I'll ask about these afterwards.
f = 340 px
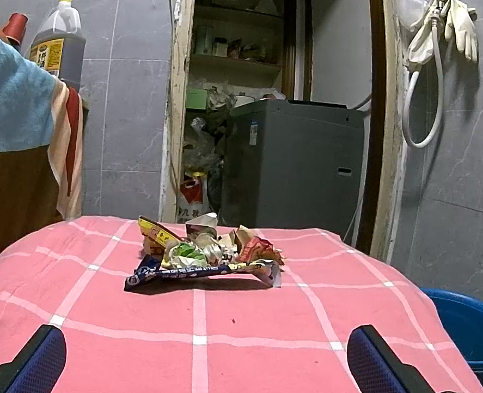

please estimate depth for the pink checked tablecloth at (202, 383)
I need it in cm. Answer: Approximately 17.5 cm
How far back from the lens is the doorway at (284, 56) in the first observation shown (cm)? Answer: Approximately 215.2 cm
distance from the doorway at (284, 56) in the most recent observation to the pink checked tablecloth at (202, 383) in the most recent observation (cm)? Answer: Approximately 227.4 cm
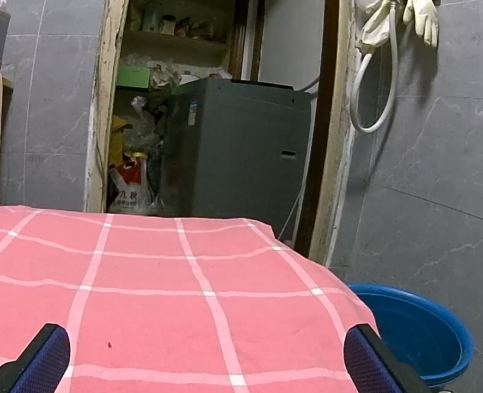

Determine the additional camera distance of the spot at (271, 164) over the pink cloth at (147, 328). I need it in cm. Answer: Approximately 115.1 cm
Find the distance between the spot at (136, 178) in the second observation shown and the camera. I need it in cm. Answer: Approximately 167.7 cm
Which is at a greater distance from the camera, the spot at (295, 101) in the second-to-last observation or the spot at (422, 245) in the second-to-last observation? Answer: The spot at (295, 101) in the second-to-last observation
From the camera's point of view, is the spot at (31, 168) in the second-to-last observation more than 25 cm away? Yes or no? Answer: Yes
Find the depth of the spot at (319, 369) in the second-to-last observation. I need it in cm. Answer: Approximately 19.9 cm
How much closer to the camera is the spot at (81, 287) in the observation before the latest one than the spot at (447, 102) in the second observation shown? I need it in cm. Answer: 51.5 cm
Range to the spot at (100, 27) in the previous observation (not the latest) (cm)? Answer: Approximately 75.2 cm
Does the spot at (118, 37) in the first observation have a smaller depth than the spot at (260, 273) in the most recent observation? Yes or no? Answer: No
